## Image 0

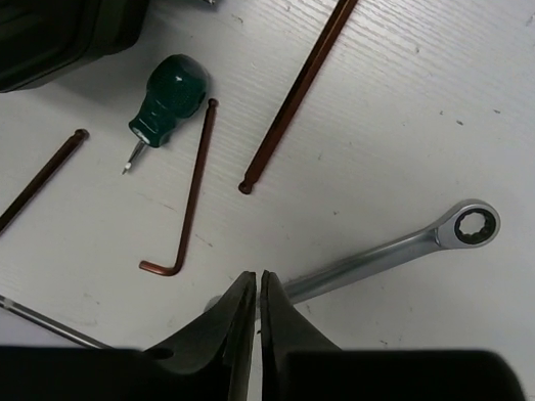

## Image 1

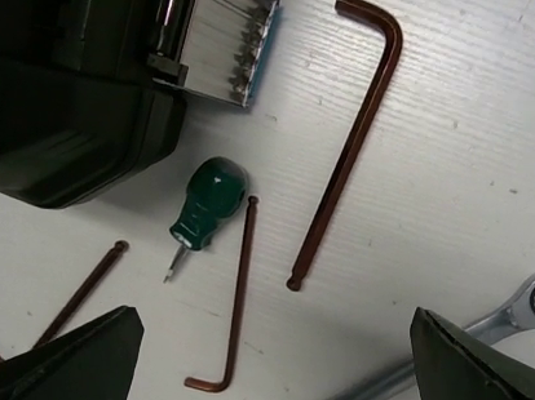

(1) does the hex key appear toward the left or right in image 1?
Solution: right
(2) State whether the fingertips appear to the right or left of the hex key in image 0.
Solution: right
